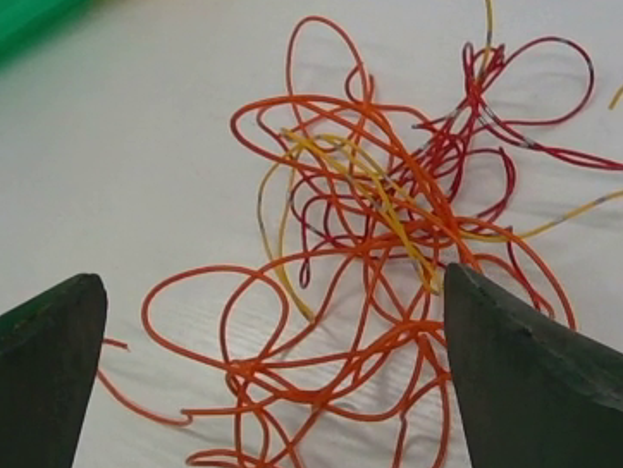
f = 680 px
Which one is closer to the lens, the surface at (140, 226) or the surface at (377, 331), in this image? Pretty sure it's the surface at (377, 331).
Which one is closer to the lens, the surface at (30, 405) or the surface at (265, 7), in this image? Pretty sure it's the surface at (30, 405).
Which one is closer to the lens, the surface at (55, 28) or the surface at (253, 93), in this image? Pretty sure it's the surface at (253, 93).
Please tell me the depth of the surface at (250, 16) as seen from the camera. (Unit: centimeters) Around 33cm.
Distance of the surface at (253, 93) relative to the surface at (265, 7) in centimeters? About 5cm, straight-line.
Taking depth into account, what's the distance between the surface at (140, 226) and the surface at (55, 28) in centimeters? Straight line: 16cm.
